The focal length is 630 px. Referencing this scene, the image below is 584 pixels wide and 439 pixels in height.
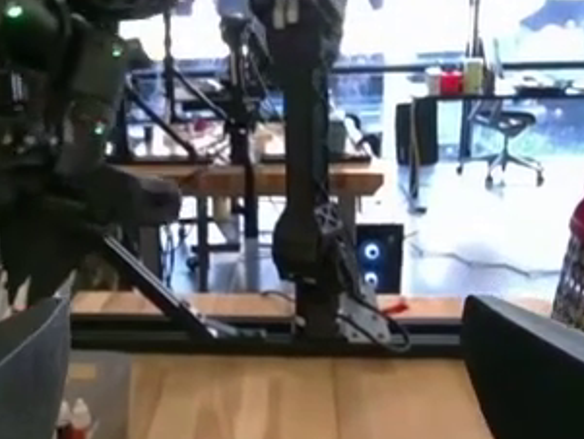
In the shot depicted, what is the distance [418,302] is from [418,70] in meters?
3.633

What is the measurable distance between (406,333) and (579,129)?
12.972 ft

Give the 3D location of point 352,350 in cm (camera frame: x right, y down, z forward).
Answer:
(6.9, 15.5, 76.3)

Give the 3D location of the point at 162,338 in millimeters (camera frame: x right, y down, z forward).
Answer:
(-162, 147, 770)

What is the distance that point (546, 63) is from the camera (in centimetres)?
422.6

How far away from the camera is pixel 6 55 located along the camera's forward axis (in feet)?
1.255

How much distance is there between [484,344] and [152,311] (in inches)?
30.82

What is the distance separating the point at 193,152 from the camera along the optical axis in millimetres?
1870

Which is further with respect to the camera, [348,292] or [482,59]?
[482,59]

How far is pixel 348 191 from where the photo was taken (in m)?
1.751

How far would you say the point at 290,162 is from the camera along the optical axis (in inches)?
27.86

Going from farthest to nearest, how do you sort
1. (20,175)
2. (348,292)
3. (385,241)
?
(385,241) > (348,292) > (20,175)

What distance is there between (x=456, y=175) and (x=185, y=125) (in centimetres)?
314.5

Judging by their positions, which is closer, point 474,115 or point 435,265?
point 435,265

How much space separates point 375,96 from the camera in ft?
14.318

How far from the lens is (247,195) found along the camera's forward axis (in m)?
1.730

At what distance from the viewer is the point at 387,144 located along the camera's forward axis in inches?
175.15

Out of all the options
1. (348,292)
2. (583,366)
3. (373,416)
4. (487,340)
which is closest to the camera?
(583,366)

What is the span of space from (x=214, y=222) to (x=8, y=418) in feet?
9.910

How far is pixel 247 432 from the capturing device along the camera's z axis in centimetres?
61.8

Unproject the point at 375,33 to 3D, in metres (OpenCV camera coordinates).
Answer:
(0.541, -1.234, 4.295)

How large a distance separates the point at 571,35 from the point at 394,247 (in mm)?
2534

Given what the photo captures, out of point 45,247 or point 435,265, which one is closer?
point 45,247
